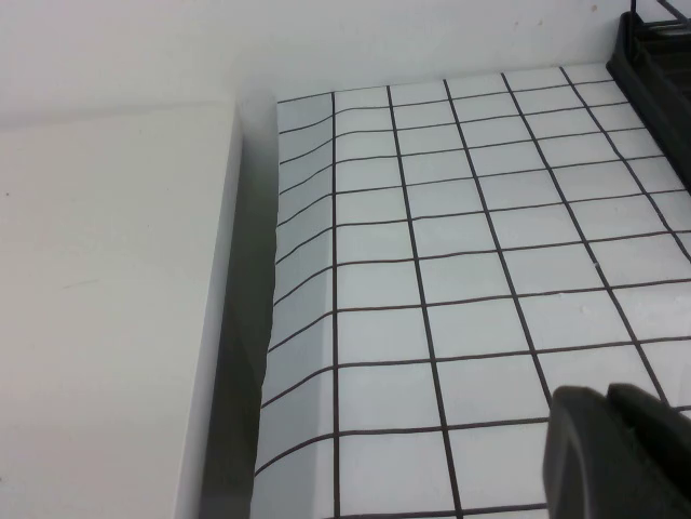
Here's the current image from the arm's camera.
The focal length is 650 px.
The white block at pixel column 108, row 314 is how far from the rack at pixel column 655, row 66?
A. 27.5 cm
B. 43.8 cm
B
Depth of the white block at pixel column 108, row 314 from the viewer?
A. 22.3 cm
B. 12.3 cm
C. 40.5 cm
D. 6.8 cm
C
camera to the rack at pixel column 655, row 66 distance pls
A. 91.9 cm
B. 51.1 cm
B
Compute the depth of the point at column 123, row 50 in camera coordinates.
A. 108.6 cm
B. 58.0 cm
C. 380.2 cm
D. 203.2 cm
B
